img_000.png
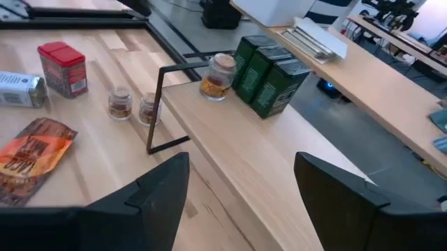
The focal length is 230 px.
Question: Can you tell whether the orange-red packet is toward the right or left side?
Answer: Left

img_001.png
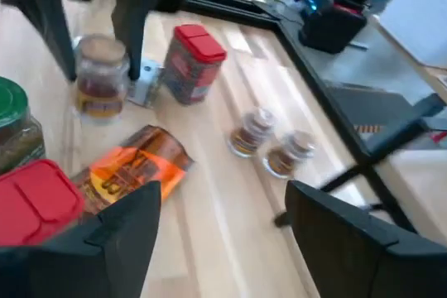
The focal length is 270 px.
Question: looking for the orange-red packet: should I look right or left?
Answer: Left

